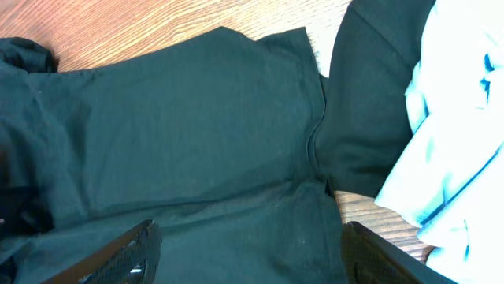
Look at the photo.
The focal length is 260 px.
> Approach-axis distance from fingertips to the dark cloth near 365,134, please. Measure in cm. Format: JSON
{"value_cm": 15}
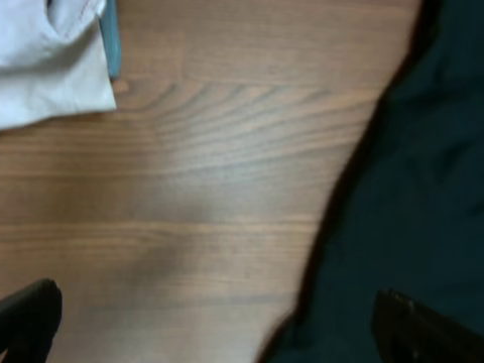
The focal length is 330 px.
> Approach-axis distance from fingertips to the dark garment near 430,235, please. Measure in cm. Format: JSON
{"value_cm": 20}
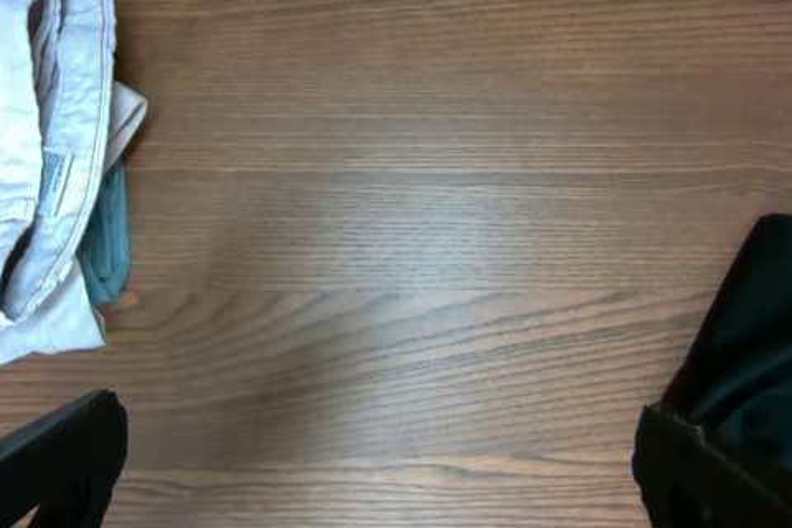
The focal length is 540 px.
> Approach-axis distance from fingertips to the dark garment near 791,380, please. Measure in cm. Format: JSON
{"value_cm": 24}
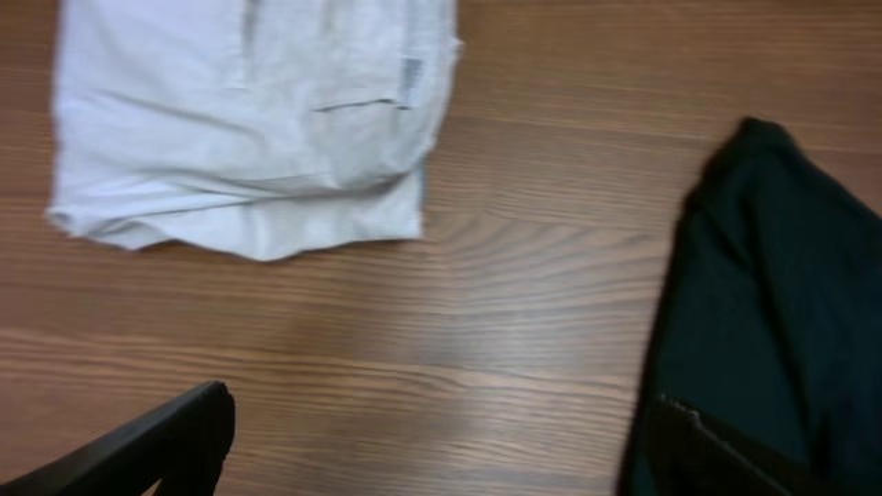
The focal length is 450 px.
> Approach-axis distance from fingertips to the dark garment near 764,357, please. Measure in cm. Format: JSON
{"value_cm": 21}
